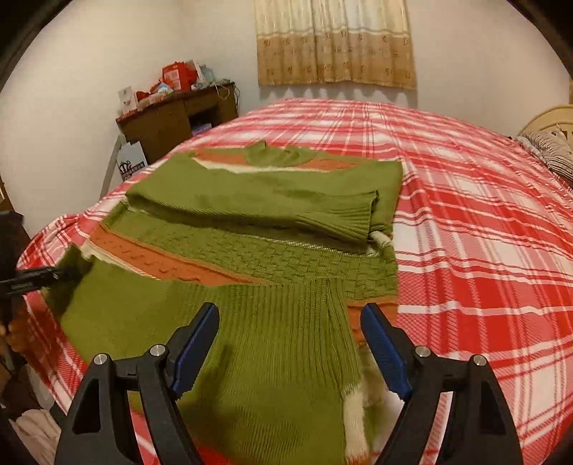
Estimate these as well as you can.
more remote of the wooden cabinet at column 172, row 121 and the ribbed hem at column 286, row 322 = The wooden cabinet
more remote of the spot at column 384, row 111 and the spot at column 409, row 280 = The spot at column 384, row 111
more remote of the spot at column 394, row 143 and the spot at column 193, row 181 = The spot at column 394, row 143
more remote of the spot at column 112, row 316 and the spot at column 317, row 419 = The spot at column 112, row 316
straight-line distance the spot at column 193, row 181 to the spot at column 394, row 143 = 41.0 cm
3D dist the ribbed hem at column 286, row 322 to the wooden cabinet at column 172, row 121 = 178.7 cm
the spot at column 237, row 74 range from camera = 176.7 cm
